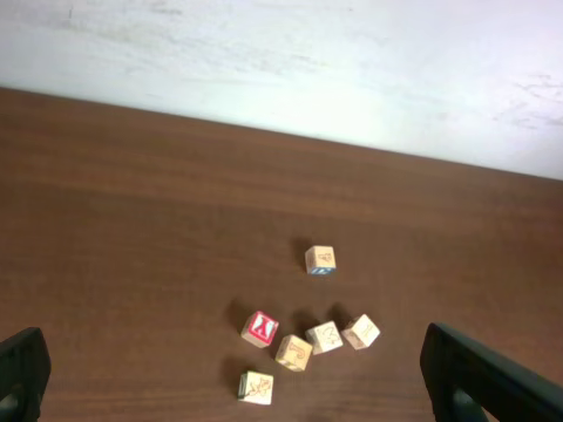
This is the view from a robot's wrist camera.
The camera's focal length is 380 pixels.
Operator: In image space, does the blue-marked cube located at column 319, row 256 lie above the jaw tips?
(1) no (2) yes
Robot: 2
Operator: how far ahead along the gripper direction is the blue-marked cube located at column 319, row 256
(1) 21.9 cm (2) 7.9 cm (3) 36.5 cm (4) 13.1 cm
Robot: 3
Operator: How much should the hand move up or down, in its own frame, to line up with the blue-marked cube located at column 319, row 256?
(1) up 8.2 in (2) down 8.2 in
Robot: 2
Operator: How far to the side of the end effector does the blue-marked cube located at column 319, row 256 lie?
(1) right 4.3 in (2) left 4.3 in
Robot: 1
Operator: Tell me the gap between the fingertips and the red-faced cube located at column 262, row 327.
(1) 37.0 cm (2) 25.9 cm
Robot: 1
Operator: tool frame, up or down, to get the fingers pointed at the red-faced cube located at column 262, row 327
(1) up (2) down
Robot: 2
